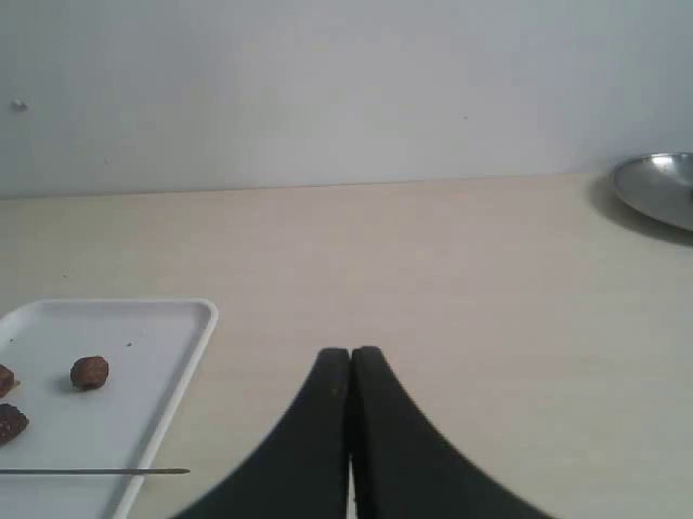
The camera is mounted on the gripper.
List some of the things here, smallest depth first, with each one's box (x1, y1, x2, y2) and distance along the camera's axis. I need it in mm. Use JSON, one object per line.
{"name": "brown round object", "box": [70, 356, 109, 390], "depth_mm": 385}
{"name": "white tray", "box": [0, 300, 218, 519], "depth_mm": 431}
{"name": "metal pan", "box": [613, 152, 693, 230], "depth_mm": 610}

